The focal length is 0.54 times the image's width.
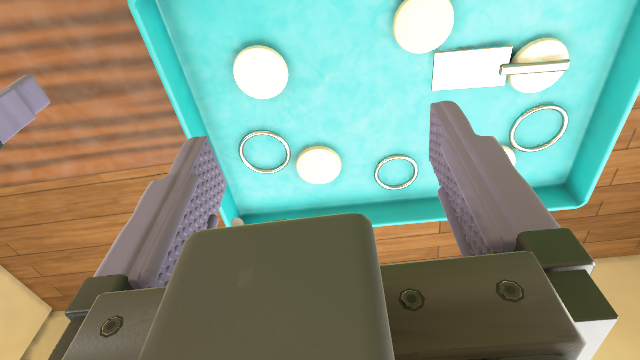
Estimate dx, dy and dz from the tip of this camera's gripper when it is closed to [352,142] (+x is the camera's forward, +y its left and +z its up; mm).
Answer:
(648, -74, 71)

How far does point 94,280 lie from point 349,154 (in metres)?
0.748

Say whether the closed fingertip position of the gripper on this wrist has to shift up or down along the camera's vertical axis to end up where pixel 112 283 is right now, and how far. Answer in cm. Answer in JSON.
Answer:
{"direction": "down", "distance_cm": 4.2}

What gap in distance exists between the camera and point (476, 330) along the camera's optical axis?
6.0cm

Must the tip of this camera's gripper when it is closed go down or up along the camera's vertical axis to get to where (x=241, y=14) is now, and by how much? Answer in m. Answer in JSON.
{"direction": "up", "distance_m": 0.282}

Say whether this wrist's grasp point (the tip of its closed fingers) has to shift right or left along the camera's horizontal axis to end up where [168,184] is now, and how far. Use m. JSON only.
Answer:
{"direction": "left", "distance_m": 0.054}

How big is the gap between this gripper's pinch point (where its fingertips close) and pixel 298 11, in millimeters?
553

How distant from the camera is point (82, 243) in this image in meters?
2.236

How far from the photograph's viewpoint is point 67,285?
99.44 inches

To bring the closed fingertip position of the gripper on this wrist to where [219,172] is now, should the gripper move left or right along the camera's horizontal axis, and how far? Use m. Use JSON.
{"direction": "left", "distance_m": 0.046}

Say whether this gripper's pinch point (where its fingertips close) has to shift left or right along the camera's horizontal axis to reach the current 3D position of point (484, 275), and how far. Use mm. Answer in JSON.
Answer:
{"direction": "right", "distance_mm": 32}

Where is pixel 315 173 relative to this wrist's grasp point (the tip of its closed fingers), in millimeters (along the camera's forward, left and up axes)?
(672, 11, 0)

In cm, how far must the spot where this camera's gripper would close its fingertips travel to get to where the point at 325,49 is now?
56.5

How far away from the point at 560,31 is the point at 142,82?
0.816 metres

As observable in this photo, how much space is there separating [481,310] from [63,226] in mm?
2621

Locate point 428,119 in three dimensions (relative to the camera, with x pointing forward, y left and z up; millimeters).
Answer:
(767, -236, 131)

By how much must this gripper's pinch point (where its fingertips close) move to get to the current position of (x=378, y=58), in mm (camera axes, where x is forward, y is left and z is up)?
(525, -113, 220)

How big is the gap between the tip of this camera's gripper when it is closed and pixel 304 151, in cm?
65.1

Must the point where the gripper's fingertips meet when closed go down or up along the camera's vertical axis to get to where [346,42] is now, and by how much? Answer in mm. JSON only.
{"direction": "up", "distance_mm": 243}

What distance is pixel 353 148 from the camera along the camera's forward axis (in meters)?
0.816
